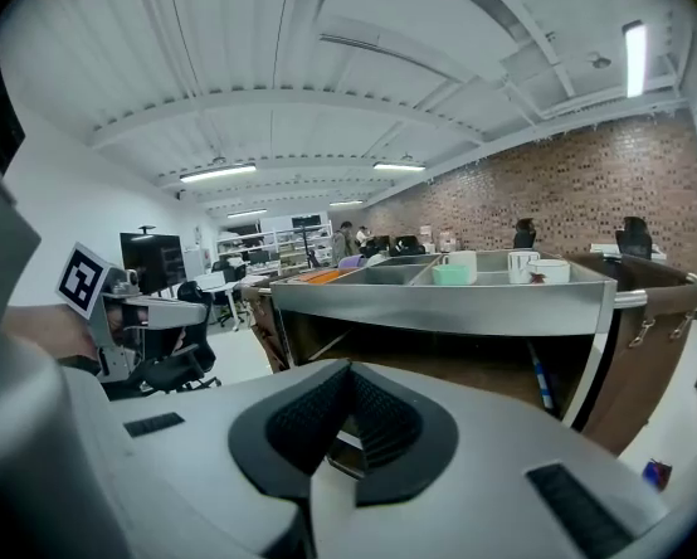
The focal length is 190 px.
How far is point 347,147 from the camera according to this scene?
293.8cm

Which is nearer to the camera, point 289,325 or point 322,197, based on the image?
point 289,325

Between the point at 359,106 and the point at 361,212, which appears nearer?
the point at 359,106

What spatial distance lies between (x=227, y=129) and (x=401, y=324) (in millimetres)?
2973

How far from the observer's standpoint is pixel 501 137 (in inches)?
84.34

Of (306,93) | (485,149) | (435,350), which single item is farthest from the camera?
(485,149)

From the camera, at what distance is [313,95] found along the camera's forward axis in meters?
1.483

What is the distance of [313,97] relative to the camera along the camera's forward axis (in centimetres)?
149.3

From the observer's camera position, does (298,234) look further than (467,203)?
Yes

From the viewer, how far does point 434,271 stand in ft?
1.172

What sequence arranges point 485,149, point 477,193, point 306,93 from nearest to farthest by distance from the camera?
point 306,93 < point 485,149 < point 477,193

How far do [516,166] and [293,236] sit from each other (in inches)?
186.47

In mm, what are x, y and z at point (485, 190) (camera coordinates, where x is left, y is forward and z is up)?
(-2522, 2811, 1624)

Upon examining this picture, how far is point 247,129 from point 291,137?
0.675m

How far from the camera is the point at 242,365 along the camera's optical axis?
1879 mm

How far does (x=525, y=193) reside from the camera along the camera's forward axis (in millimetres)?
2168

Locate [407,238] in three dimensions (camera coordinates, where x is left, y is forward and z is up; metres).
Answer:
(-0.790, 2.453, 0.551)

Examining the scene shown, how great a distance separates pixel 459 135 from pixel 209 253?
5073 millimetres

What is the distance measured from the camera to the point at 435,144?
286.7cm

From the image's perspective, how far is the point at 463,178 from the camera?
123.25 inches

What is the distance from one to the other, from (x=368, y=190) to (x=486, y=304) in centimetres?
491.2

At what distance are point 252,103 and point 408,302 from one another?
88.74 inches

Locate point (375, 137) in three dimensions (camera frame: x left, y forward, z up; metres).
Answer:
(-0.429, 2.655, 2.344)
